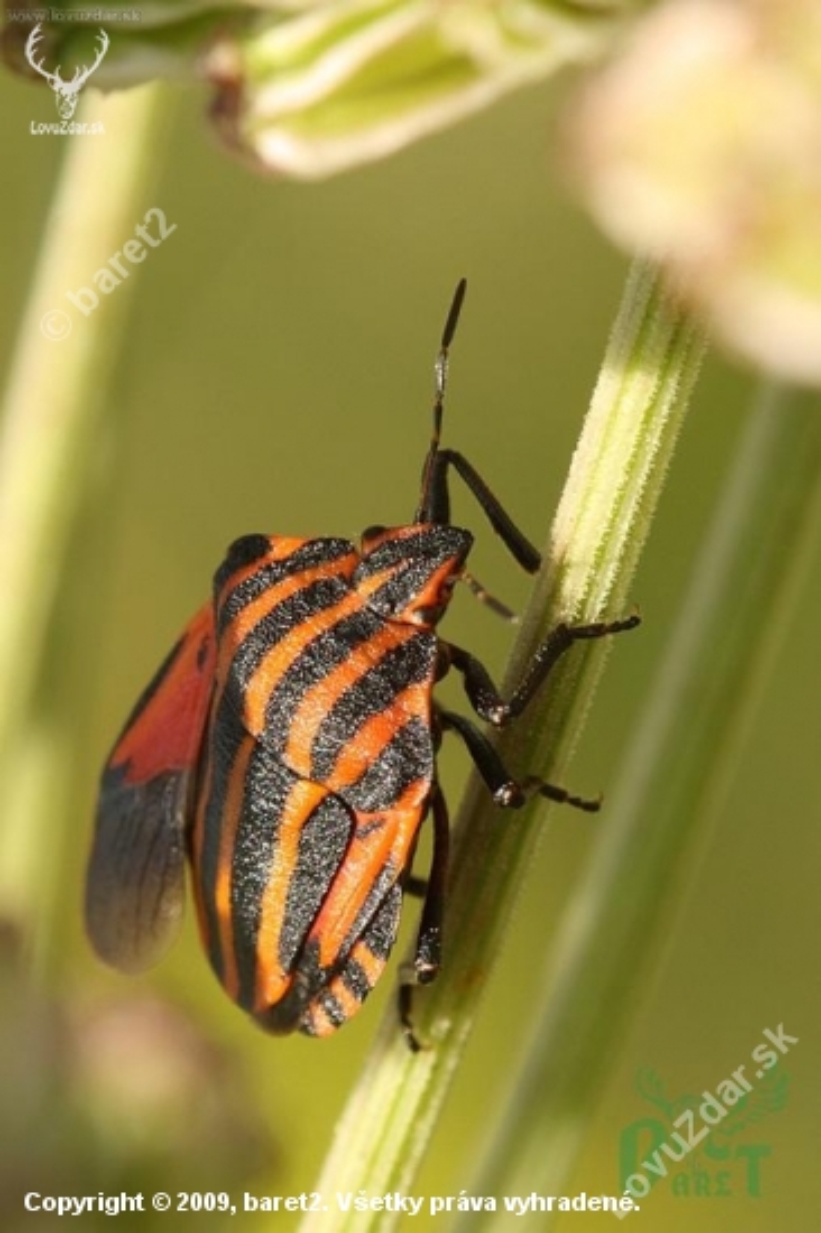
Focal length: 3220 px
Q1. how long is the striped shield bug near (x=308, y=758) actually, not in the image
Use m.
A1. 0.014 m end to end.

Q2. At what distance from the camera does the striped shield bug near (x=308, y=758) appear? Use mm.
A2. Looks like 63 mm.

